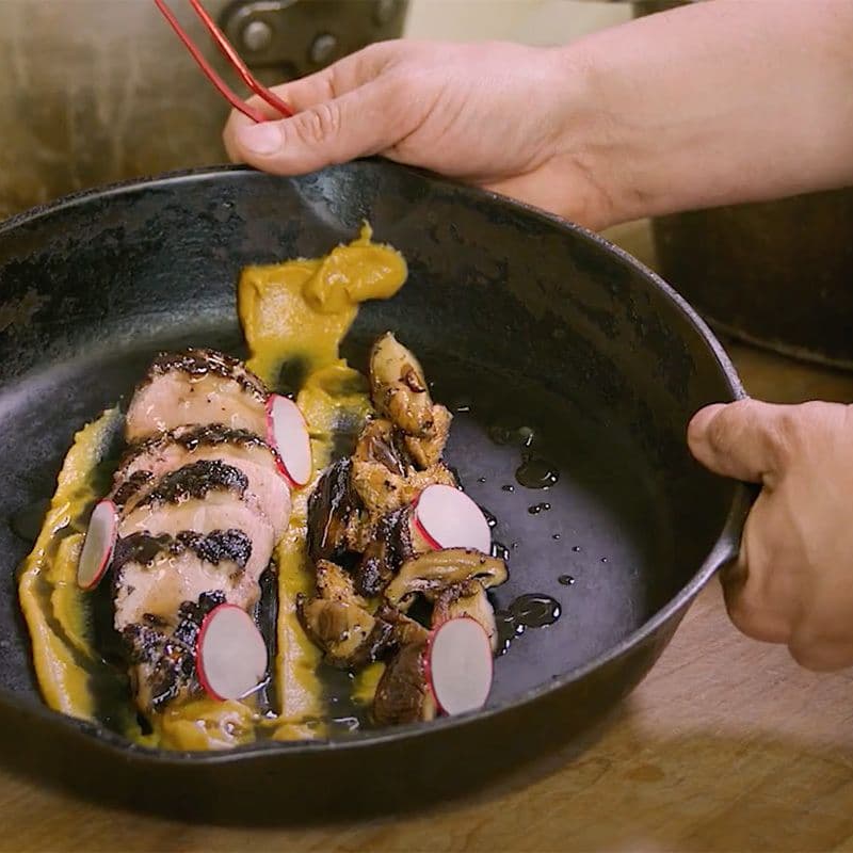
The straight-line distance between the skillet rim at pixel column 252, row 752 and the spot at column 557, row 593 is 6.3 in.
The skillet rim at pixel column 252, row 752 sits 21.9 in from the camera.
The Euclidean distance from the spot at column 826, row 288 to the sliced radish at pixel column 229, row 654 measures 12.6 in.
